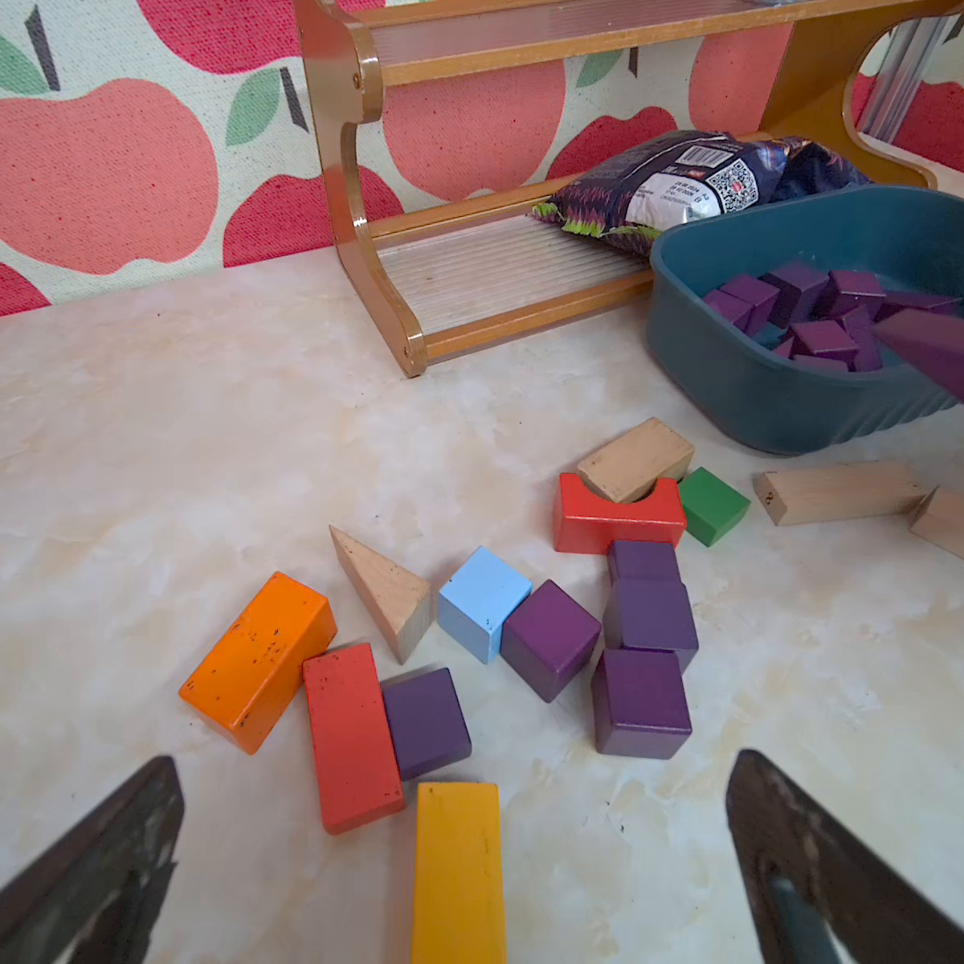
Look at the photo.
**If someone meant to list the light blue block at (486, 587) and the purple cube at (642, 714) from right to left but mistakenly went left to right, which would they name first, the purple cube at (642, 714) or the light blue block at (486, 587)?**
The light blue block

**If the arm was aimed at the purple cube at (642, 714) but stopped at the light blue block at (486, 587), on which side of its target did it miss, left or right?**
Left

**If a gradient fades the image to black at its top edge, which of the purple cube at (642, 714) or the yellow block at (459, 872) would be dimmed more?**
The purple cube

